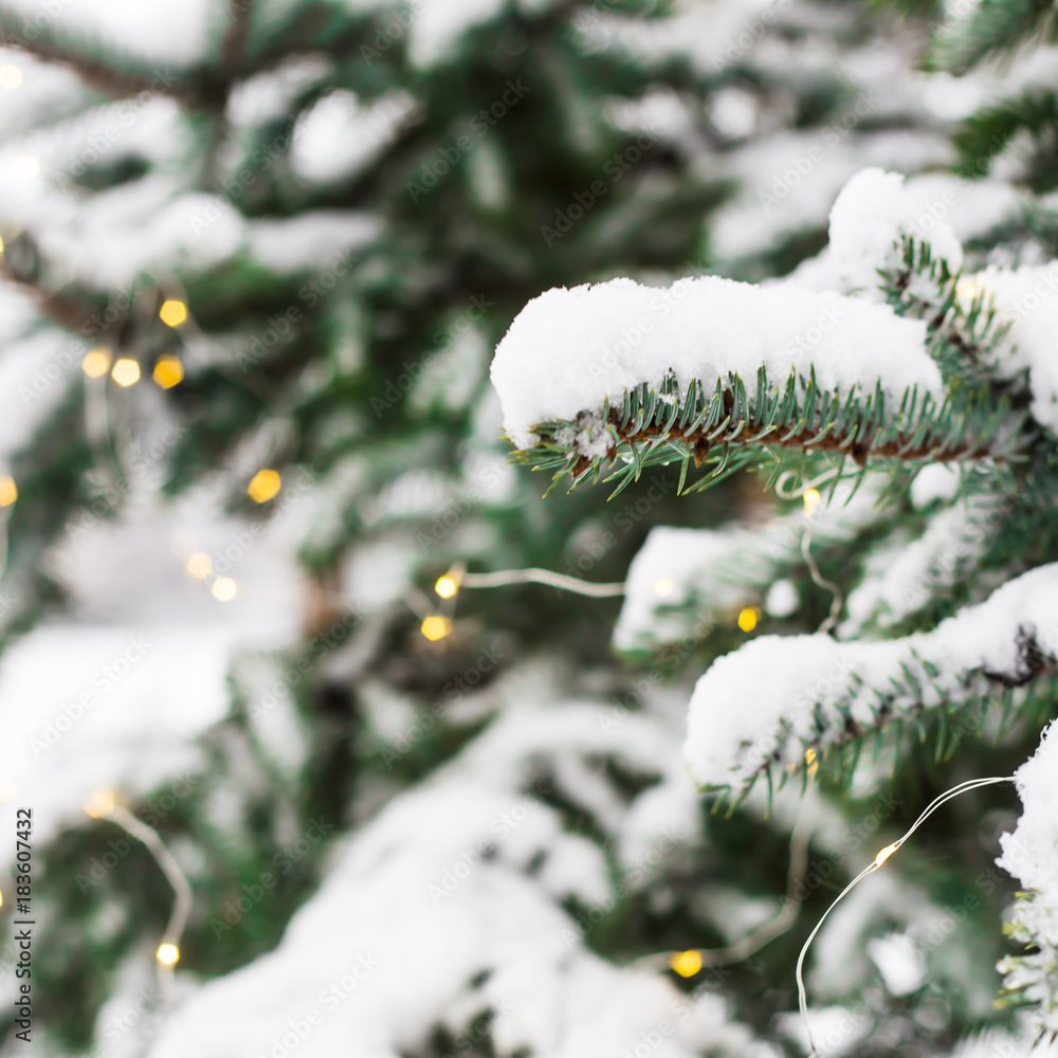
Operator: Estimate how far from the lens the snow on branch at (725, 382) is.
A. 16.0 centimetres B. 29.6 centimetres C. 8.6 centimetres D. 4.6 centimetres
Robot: B.
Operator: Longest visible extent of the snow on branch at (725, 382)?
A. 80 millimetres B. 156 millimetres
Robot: B.
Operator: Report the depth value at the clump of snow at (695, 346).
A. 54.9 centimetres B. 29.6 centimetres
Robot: B.
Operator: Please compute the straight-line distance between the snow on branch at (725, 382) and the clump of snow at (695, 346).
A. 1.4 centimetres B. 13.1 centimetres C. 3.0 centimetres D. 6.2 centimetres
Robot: A.
